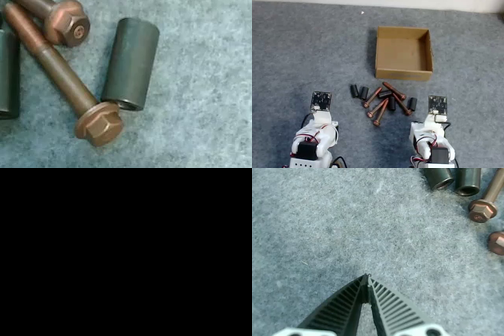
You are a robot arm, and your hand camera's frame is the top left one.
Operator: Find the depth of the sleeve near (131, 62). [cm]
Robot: Depth: 13.2 centimeters.
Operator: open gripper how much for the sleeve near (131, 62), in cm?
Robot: About 1.7 centimeters.
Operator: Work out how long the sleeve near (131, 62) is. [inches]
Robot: around 1.4 inches
